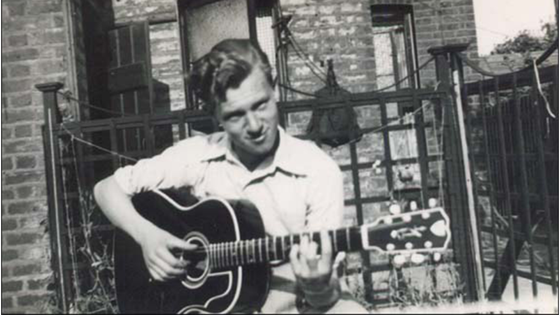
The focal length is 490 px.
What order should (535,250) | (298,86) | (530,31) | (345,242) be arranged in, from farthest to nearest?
(530,31), (535,250), (298,86), (345,242)

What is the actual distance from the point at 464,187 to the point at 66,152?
2.40 meters

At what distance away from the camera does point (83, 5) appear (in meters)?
3.83

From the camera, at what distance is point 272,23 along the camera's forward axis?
4293mm

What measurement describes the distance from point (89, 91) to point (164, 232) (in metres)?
2.07

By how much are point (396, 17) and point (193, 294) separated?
13.1ft

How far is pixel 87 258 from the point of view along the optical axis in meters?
2.95

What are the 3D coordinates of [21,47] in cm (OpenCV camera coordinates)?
(-161, -68, 304)

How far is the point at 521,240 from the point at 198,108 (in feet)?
7.78

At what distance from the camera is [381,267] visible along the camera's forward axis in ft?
9.76

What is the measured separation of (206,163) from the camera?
90.8 inches

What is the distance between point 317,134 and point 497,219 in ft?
5.77

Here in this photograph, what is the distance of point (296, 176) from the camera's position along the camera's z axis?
2217 mm

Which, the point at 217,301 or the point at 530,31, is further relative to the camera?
the point at 530,31

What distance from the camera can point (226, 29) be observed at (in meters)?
4.09

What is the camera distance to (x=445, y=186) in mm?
3168

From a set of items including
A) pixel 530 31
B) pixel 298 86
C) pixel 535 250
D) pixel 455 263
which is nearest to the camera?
pixel 455 263

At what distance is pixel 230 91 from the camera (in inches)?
83.2

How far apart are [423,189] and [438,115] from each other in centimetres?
46

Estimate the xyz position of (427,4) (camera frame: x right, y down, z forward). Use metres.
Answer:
(1.52, -1.57, 5.00)

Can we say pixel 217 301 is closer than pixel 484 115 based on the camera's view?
Yes

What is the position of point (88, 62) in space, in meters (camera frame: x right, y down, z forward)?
(-1.60, -0.80, 4.06)

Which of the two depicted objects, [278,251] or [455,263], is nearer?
[278,251]
